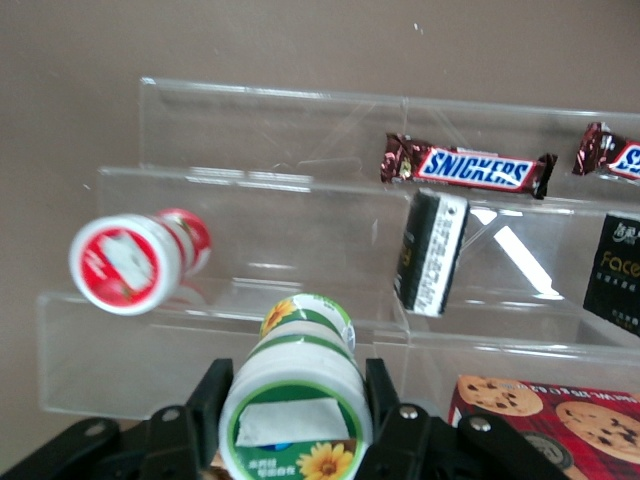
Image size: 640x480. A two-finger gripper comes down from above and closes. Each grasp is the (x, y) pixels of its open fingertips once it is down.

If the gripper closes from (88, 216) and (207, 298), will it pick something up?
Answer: Yes

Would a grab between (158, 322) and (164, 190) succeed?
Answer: Yes

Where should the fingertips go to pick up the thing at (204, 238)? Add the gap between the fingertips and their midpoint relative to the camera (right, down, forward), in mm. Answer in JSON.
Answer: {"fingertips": [[119, 198], [173, 321]], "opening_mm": 83, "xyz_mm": [-111, 13, 240]}

